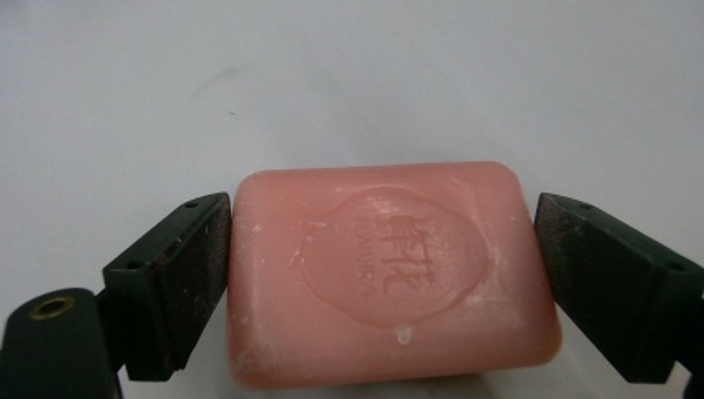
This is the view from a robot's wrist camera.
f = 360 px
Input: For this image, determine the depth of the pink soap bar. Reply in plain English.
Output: In this image, the depth of the pink soap bar is roughly 7.9 centimetres.
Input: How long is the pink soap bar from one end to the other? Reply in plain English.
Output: Taking its longest dimension, the pink soap bar measures about 7.2 centimetres.
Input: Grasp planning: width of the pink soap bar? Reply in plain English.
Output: In reality, the pink soap bar is 4.8 centimetres wide.
